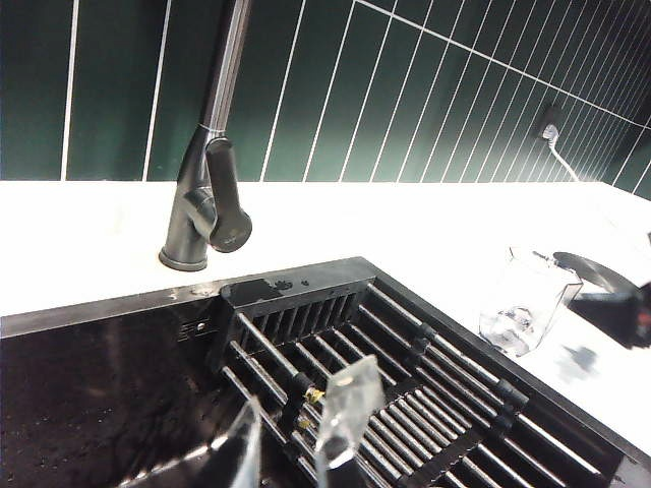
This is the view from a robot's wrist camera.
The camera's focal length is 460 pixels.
What is the forward (approach-axis) distance from the jaw tips to the faucet? (in centimetres) Answer: 29.6
On which side, left or right, of the fingers is the faucet? Answer: left
